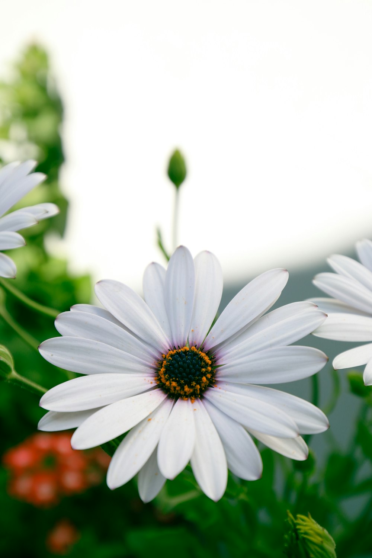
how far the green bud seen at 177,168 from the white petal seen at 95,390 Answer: about 3.2 inches
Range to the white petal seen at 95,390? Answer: about 6.1 inches
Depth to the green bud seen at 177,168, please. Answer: about 8.3 inches
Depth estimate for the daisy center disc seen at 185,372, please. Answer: about 6.7 inches
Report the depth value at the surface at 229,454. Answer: about 5.8 inches
